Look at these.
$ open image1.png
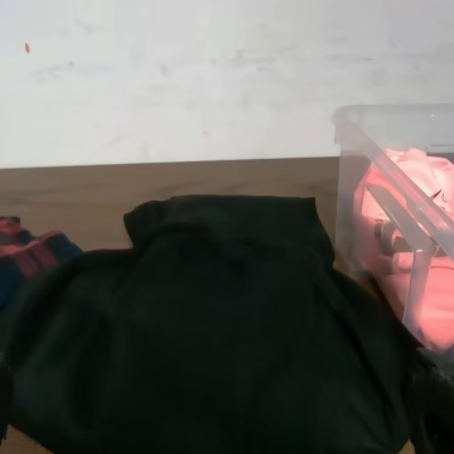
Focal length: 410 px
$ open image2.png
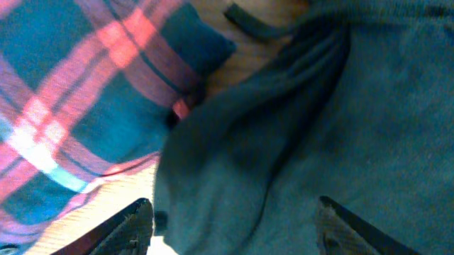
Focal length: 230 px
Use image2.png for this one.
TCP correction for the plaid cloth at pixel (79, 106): 3 in left, 1 in up
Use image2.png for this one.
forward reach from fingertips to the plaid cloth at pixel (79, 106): 2 in
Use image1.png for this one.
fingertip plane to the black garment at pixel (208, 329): 5 in
